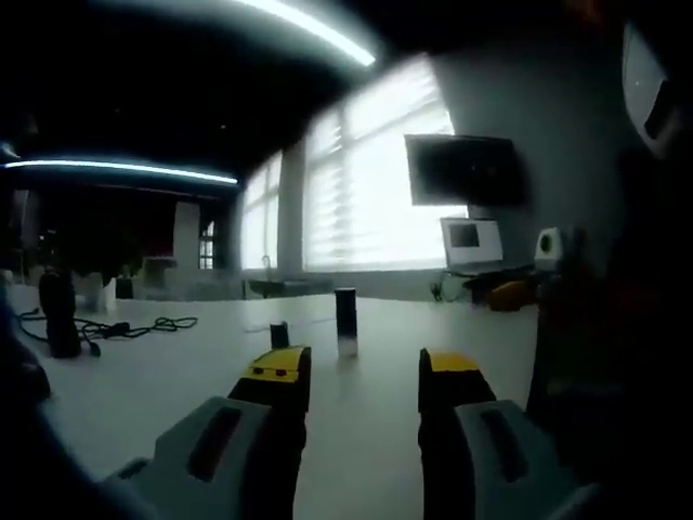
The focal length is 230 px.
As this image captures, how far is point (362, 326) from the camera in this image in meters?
0.61

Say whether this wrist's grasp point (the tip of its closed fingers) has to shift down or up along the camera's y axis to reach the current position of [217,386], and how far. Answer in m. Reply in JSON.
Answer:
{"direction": "down", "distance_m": 0.121}

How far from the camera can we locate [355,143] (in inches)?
77.79

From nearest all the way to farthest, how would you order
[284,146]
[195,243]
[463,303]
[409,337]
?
[409,337] → [463,303] → [284,146] → [195,243]

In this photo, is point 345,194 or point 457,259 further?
point 345,194

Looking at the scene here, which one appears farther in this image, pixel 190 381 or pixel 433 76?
pixel 433 76

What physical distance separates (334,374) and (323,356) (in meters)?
0.08

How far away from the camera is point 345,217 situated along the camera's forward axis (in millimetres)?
2003

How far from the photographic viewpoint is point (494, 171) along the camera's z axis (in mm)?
948

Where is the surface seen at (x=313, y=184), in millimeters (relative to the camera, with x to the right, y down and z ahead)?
(-446, -758, 2417)

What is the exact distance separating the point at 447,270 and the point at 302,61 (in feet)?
8.06

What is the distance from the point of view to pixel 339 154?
2147mm

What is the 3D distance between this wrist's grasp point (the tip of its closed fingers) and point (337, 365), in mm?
252

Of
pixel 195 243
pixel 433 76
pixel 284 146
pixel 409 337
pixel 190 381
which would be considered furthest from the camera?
pixel 195 243

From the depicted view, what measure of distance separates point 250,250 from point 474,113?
357.1 centimetres

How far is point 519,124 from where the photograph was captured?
0.94 metres

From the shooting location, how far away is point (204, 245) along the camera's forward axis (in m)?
4.27

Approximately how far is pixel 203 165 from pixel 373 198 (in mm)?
3316

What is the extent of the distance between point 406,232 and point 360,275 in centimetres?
53.5

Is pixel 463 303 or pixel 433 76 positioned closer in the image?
pixel 463 303

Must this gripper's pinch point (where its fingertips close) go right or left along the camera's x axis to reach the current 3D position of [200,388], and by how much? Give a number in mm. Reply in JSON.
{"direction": "left", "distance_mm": 193}

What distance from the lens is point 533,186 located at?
0.93 m

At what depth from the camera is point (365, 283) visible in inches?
70.86

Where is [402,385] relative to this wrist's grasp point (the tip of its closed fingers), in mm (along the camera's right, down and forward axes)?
(65, 120, 136)

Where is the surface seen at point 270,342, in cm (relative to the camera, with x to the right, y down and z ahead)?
(-17.9, 18.9, 44.3)

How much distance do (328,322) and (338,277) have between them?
135.3cm

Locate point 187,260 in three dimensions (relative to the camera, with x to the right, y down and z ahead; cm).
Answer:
(-329.8, 12.7, 370.4)
